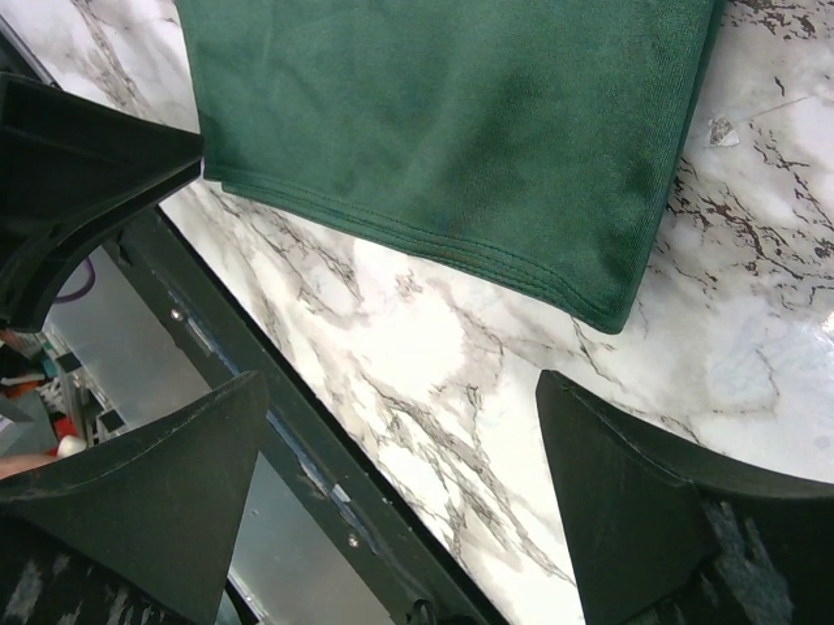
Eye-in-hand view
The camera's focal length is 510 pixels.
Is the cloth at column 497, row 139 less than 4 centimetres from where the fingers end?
no

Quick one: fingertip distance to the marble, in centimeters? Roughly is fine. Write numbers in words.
eleven centimetres

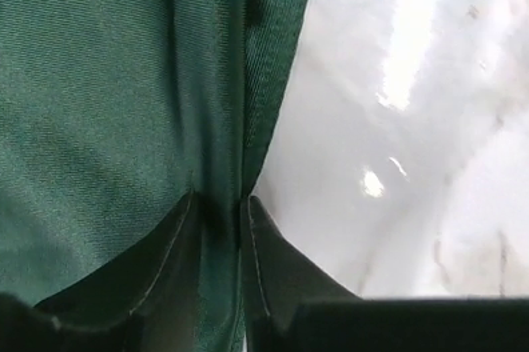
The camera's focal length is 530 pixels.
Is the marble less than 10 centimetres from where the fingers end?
yes

